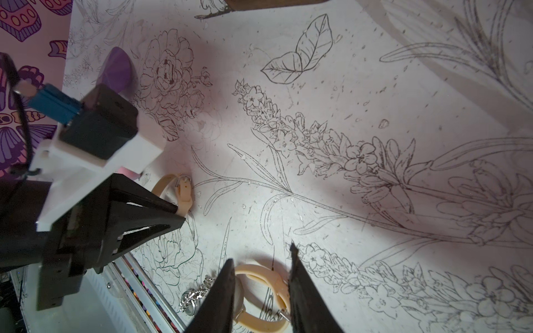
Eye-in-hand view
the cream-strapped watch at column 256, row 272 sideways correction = Left 0.006 metres
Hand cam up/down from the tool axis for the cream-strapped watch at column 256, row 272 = Down
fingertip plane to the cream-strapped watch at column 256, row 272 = 0.046 metres
